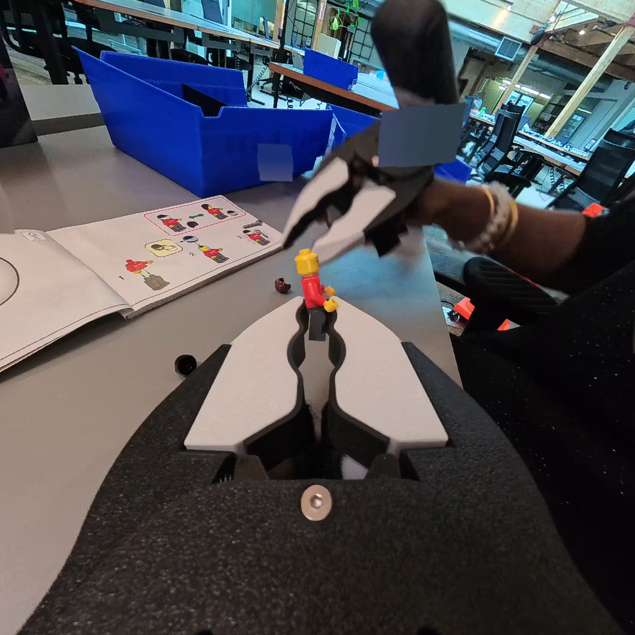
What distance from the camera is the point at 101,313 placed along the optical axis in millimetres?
177

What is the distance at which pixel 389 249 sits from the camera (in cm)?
25.1

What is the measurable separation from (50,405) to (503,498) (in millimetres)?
202

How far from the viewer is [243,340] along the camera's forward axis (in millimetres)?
98

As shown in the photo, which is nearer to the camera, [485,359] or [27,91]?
[485,359]

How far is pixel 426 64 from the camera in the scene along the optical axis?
16.3 centimetres

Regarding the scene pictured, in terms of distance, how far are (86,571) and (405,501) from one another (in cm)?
5.6

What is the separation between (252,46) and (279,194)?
14.671ft

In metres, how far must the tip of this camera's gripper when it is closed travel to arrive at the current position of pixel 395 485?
0.10

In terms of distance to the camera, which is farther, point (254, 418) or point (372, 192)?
point (372, 192)

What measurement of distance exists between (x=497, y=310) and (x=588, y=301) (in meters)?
0.21

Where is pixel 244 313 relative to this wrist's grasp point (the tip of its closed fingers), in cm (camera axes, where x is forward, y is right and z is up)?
(8.2, -6.1, -0.5)

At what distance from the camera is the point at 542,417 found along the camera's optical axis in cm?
22.0

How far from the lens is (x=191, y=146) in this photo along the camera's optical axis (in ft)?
1.00

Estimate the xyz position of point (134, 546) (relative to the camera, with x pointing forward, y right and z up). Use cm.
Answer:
(4.5, -3.1, -3.8)

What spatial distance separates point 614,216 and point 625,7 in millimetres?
7401

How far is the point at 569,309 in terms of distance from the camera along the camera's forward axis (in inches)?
9.65

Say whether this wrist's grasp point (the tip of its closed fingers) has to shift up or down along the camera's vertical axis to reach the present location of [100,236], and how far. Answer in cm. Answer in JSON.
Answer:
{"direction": "up", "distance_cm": 6.6}

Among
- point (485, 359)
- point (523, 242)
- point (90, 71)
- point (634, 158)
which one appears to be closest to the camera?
point (485, 359)

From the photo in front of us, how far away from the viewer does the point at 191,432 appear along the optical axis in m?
0.07

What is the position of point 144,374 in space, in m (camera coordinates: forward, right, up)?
(0.168, -0.109, -0.036)

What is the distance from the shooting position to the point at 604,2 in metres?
4.11

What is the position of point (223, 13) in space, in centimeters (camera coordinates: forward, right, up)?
(471.7, -166.6, 537.9)

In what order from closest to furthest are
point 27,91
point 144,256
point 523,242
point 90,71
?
point 144,256
point 523,242
point 90,71
point 27,91

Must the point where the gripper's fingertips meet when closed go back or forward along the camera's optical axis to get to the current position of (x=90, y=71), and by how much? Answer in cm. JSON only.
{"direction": "forward", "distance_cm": 18.2}

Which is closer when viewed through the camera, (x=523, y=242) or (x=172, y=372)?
(x=172, y=372)
